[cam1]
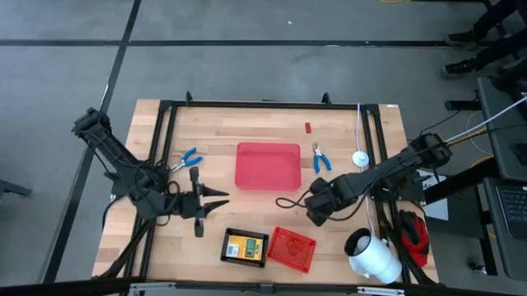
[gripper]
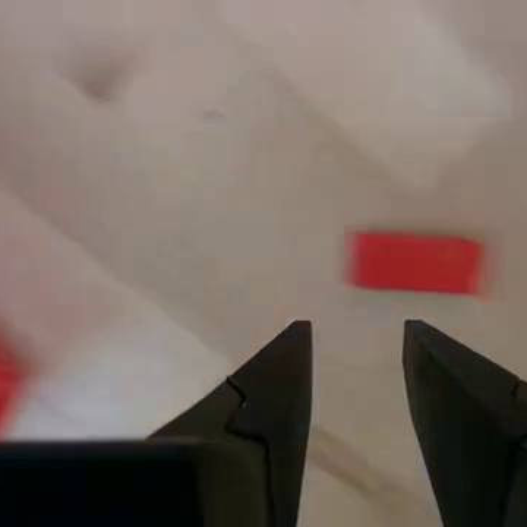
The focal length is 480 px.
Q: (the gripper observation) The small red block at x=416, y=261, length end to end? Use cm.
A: approximately 5.1 centimeters
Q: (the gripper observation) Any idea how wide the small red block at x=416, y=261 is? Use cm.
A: approximately 2.2 centimeters
